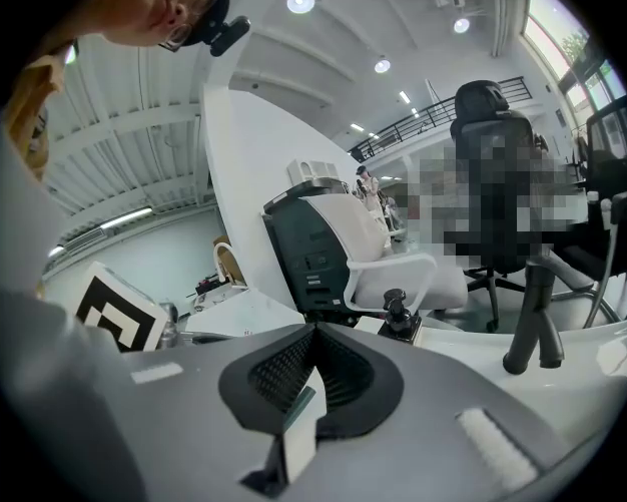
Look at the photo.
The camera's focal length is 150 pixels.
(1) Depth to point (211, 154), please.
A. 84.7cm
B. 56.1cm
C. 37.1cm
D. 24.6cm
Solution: A
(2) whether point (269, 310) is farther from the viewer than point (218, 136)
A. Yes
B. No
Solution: B
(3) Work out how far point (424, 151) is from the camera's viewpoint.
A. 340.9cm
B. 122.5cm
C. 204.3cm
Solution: A
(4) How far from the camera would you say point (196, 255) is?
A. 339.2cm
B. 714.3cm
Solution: A
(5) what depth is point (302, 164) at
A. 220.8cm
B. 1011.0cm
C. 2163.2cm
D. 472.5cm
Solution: A
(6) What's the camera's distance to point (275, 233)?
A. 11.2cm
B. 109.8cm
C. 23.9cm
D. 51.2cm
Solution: B
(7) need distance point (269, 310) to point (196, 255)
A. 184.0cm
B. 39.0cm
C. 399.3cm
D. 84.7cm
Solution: C
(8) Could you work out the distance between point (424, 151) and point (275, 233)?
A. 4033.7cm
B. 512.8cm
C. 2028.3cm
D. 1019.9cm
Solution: B
